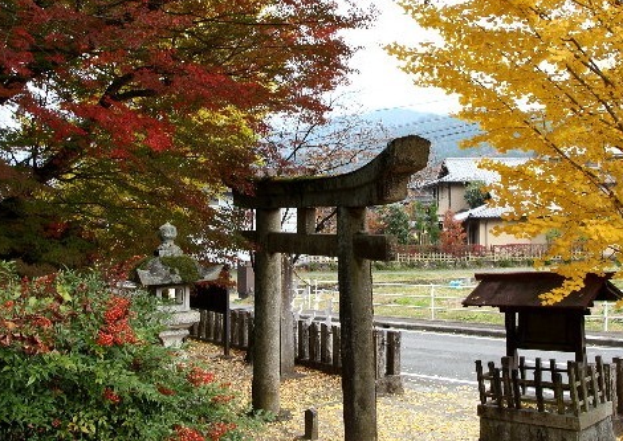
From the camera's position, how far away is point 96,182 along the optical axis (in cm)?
708

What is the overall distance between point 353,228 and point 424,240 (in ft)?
116

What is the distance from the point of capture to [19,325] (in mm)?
3541

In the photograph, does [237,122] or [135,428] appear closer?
[135,428]

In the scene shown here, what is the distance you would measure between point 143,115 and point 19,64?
113 cm

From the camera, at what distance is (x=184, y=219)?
24.7 ft

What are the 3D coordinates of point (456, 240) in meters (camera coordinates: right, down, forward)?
(8.20, 1.12, 40.80)

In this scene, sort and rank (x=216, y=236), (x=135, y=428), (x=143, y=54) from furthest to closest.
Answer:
(x=216, y=236) → (x=143, y=54) → (x=135, y=428)

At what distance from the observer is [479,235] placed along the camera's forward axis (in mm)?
44600

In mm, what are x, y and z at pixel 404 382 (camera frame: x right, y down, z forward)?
(1681, 2897, 13094)

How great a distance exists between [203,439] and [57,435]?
2.35ft

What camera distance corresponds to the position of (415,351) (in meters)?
16.7

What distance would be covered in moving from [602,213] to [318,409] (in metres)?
6.37

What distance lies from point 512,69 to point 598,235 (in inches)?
51.5

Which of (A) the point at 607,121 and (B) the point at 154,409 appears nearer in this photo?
(B) the point at 154,409

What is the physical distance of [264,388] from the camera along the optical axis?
9816mm

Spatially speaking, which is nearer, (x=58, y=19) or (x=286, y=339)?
(x=58, y=19)

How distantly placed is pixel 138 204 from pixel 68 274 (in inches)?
116

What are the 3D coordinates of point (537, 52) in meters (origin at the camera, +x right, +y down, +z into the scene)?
(1.57, -1.17, 4.97)

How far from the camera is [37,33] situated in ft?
18.8

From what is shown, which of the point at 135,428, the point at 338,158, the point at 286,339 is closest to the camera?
the point at 135,428

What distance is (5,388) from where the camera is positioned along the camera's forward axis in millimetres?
3492

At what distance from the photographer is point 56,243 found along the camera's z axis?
6588 mm
